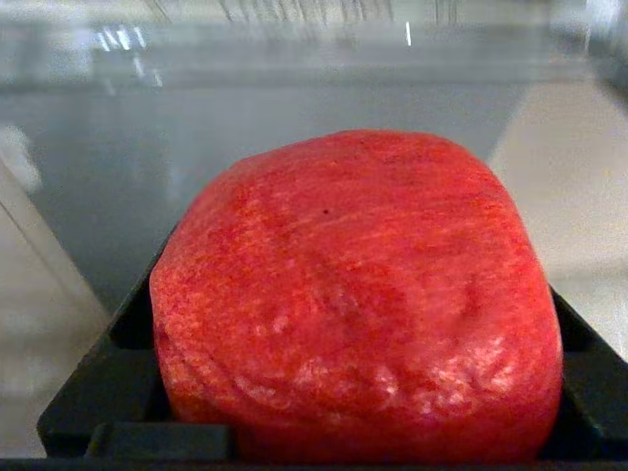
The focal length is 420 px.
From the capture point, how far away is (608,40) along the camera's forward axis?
1.037 ft

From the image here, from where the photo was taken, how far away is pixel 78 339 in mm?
952

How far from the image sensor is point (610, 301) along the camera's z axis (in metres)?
1.121

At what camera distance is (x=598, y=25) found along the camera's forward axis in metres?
0.309

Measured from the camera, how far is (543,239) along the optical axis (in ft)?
3.260

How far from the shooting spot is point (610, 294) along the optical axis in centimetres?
113.1

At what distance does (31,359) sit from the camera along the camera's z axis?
0.955 m

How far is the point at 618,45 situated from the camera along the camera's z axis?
1.030 feet
